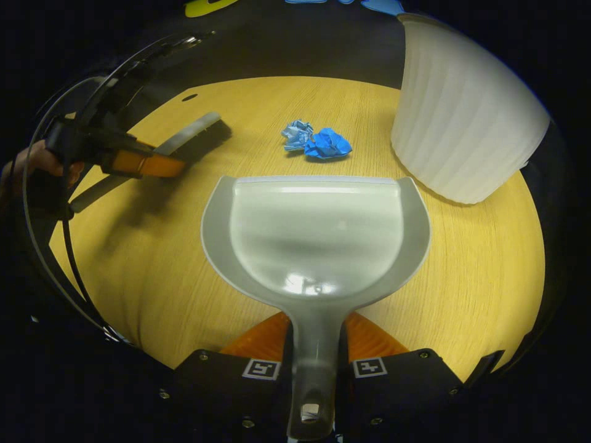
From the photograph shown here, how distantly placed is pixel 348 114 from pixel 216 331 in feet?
1.271

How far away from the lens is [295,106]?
318mm

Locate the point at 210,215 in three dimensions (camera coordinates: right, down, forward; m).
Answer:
(-0.069, -0.007, 0.156)

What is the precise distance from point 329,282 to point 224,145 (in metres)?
0.262

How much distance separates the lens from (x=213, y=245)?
14.3cm

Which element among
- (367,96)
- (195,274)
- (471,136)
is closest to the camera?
(471,136)

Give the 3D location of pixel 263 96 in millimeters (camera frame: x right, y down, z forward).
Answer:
(-75, -308, 357)

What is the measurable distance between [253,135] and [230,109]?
14.6cm

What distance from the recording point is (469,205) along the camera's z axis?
0.193 metres

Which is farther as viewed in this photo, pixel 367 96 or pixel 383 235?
pixel 367 96

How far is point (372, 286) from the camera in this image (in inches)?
5.38

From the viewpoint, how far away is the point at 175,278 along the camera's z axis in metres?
0.181

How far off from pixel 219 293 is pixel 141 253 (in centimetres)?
13.4

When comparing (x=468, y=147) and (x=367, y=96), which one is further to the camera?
(x=367, y=96)

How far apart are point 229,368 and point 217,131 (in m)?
0.352

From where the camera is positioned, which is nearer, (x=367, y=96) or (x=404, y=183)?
(x=404, y=183)

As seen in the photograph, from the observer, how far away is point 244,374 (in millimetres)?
57

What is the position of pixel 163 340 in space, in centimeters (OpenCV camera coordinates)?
(-15.2, 14.0, 14.7)

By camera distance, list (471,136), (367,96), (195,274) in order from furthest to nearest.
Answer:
(367,96) → (195,274) → (471,136)

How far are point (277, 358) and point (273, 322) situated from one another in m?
0.039

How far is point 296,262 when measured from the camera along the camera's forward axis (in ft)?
0.511

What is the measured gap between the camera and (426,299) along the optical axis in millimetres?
147

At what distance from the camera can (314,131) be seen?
27.2cm
